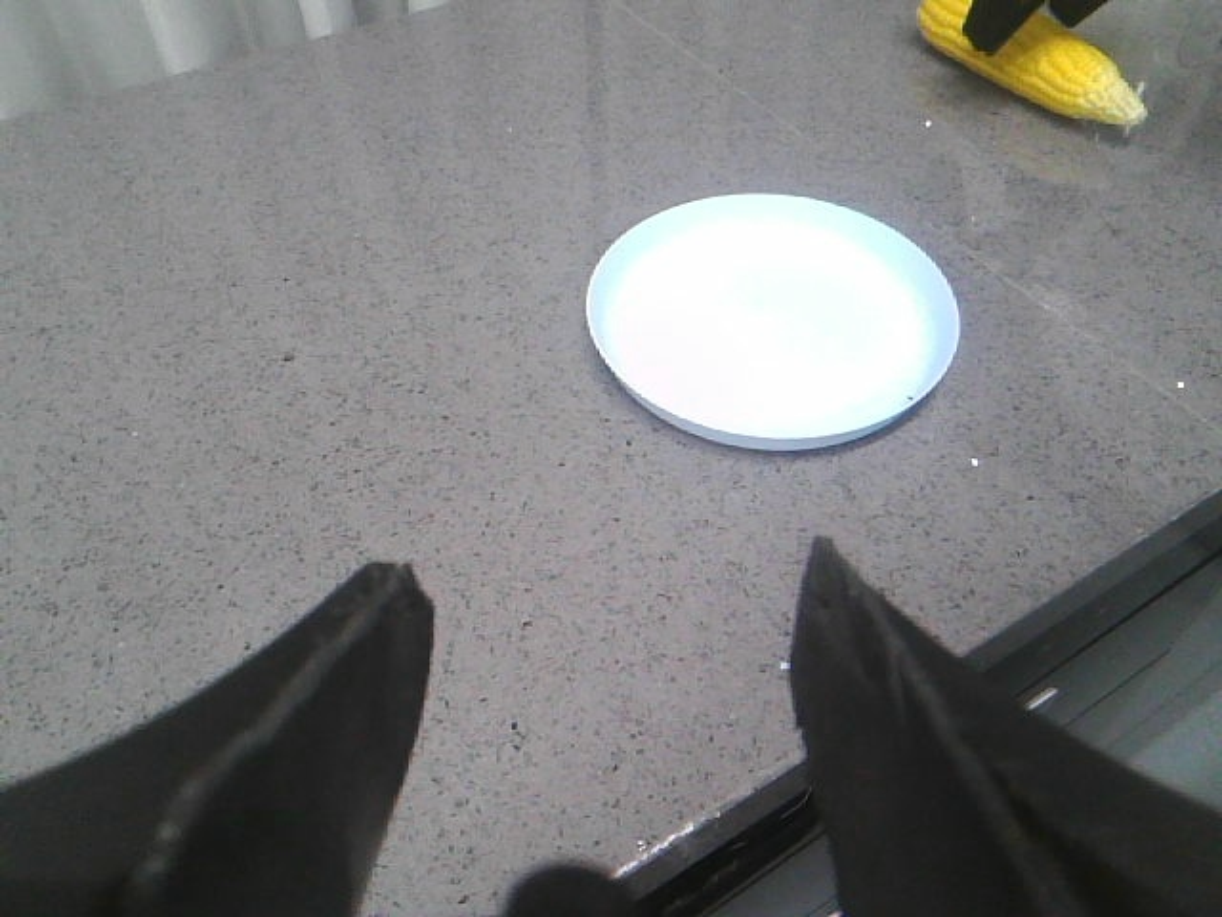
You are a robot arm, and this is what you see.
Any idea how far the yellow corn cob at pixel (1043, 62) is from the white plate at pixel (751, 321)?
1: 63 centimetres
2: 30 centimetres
2: 30 centimetres
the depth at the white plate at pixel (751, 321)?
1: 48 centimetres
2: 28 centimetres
1: 48 centimetres
